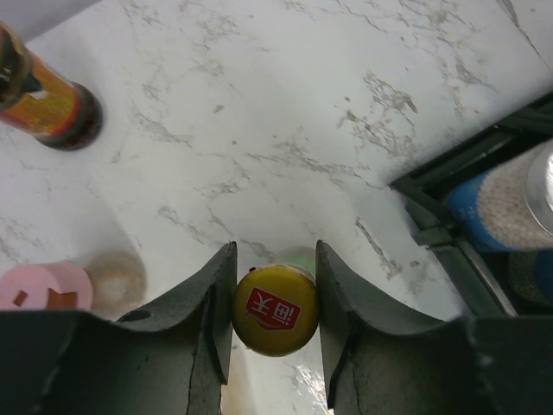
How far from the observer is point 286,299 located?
0.120 meters

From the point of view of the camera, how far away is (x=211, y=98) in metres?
0.335

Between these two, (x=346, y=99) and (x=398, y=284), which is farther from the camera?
(x=346, y=99)

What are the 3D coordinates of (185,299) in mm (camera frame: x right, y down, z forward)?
(-25, 23, 86)

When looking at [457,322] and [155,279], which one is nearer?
[457,322]

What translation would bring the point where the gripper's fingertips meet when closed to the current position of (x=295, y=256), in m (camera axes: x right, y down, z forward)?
(0.015, 0.025, 0.164)

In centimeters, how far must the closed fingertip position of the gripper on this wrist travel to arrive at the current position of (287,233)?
16.7

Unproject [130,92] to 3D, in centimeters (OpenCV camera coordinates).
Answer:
(-15.1, -11.6, 33.8)

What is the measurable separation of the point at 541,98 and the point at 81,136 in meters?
0.412

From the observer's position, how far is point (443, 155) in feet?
0.945

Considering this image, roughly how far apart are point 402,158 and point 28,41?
401 millimetres

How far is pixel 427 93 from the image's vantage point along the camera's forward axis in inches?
12.94

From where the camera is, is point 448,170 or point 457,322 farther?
point 448,170

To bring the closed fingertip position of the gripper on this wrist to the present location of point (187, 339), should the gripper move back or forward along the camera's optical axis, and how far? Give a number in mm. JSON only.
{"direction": "back", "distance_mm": 81}

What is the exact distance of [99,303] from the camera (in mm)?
305

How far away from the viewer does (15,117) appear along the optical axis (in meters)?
0.248

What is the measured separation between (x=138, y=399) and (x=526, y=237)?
216mm

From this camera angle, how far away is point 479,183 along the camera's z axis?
0.226m

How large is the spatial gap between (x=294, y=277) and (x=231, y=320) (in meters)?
0.028

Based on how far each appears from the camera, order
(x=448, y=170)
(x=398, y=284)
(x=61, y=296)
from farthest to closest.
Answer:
(x=398, y=284)
(x=448, y=170)
(x=61, y=296)

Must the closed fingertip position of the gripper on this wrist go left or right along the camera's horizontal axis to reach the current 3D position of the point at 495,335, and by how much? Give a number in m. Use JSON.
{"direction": "right", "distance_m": 0.022}

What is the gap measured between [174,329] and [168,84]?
0.326 m

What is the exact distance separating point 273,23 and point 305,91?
0.080m

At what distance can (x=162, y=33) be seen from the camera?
345mm

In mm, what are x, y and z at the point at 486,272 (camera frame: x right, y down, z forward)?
(139, 43, 228)

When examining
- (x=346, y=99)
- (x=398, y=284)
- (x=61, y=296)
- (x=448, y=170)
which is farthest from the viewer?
(x=346, y=99)

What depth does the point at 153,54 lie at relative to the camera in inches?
13.48
